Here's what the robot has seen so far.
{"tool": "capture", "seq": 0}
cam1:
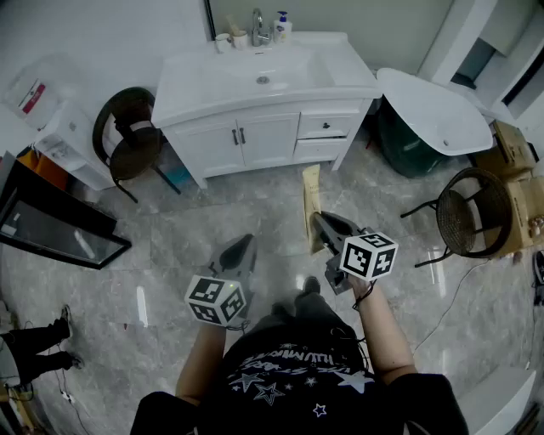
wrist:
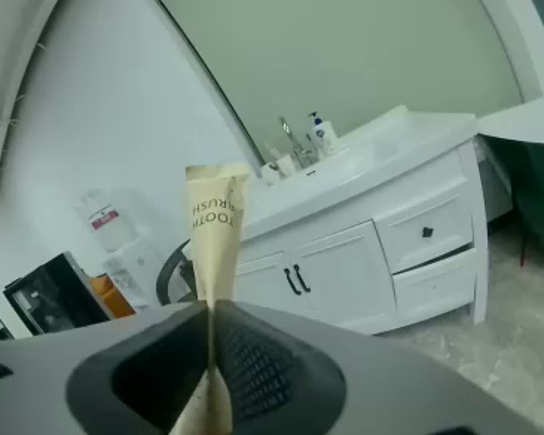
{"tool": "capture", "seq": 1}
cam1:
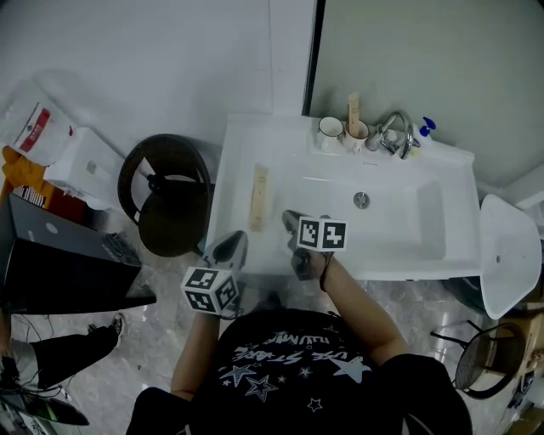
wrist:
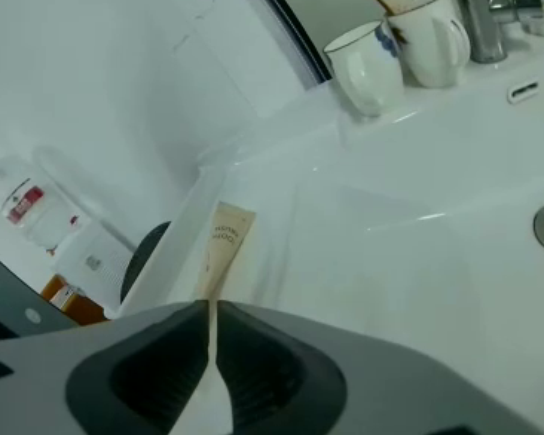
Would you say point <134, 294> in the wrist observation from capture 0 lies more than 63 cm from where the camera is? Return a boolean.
true
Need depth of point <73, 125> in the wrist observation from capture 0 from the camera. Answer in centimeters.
120
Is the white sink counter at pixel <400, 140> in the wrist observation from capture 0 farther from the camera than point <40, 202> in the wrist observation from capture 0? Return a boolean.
false
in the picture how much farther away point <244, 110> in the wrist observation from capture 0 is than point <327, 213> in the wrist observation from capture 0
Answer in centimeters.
48
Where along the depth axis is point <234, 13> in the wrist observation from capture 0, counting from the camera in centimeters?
90
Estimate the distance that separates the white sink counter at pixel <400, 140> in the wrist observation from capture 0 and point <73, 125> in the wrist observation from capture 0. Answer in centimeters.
206
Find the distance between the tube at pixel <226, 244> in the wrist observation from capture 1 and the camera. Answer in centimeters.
24
